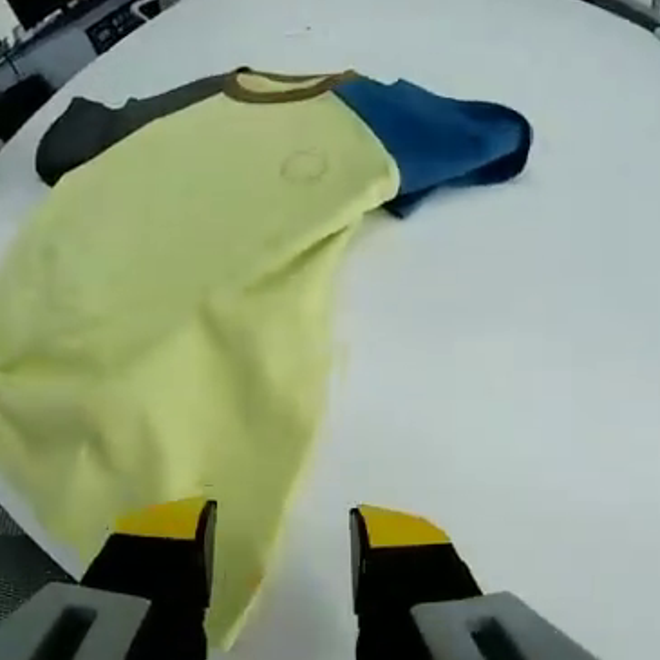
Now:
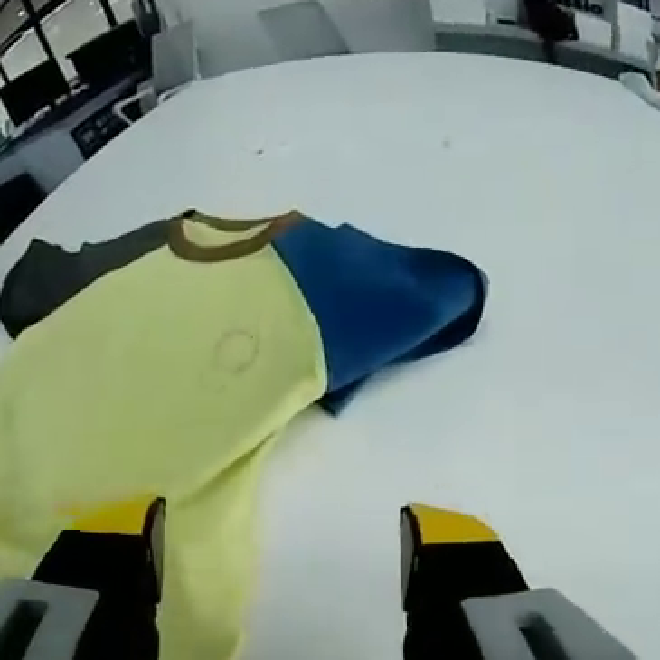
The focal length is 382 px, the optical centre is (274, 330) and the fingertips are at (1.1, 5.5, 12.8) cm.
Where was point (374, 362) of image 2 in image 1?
[438, 178]
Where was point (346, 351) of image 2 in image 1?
[412, 167]
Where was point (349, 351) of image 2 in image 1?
[415, 167]
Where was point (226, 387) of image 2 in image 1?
[294, 193]
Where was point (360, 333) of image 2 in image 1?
[424, 156]
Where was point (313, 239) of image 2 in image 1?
[372, 89]
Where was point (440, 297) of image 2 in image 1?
[494, 135]
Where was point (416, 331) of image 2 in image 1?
[475, 158]
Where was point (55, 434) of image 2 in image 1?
[103, 253]
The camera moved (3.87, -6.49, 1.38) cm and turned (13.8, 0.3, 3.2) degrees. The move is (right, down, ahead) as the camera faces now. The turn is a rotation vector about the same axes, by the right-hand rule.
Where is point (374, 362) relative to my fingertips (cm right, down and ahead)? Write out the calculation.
In image 1: (438, 178)
Lens distortion: too large to triangulate
Depth by eye ~ 20.4 cm
Right of the camera ~ 5.5 cm
Down from the camera ~ 1.7 cm
Offset = (right, down, depth) - fingertips = (5.5, 1.7, 20.4) - (1.1, 5.5, 12.8) = (4.4, -3.8, 7.6) cm
Would closing now pinch that exact spot? no
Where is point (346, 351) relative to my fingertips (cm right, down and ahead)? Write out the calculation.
In image 1: (412, 167)
Lens distortion: too large to triangulate
Depth by eye ~ 21.5 cm
Right of the camera = (x - centre x) * depth / focal length = (346 - 274) * 21.5 / 382 = 4.1 cm
Down from the camera = (y - centre y) * depth / focal length = (351 - 330) * 21.5 / 382 = 1.2 cm
Offset = (right, down, depth) - fingertips = (4.1, 1.2, 21.5) - (1.1, 5.5, 12.8) = (3.0, -4.3, 8.7) cm
Would closing now pinch that exact spot? no
